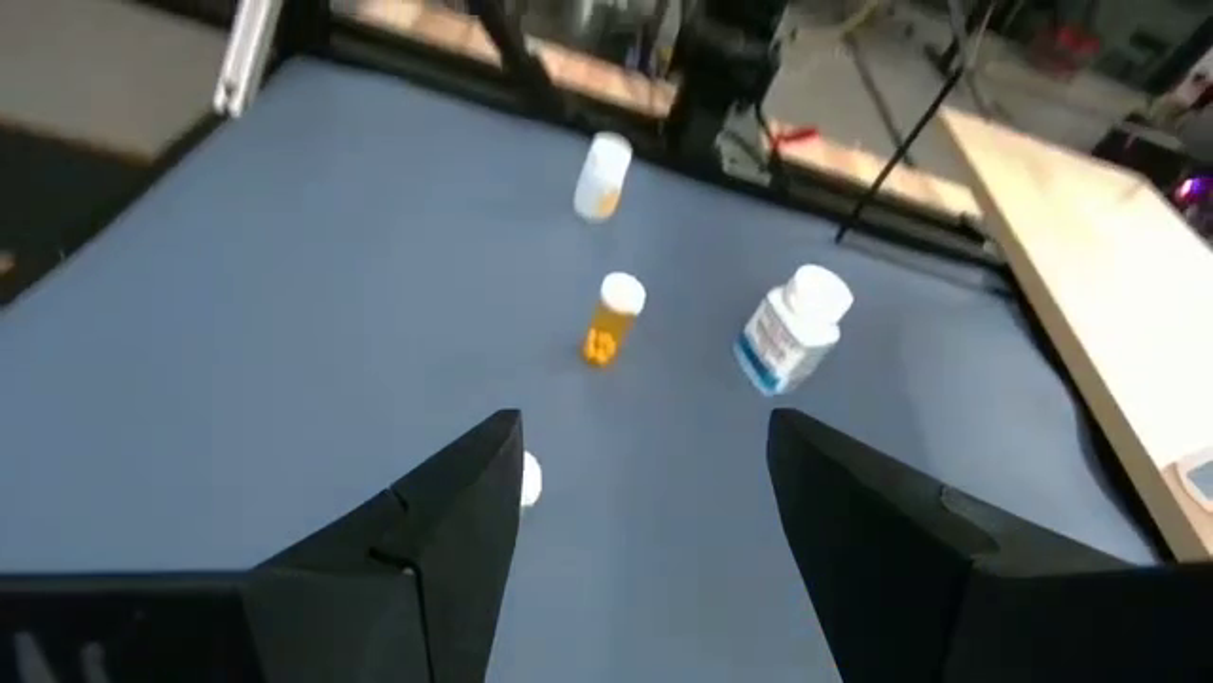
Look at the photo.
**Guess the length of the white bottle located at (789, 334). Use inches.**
3.5 inches

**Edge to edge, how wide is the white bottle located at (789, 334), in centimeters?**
5.6 centimeters

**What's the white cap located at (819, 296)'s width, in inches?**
1.5 inches

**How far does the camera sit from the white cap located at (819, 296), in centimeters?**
39.0 centimeters

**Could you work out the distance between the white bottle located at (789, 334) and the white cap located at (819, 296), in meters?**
0.030 meters

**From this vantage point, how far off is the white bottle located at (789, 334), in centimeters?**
39.9 centimeters

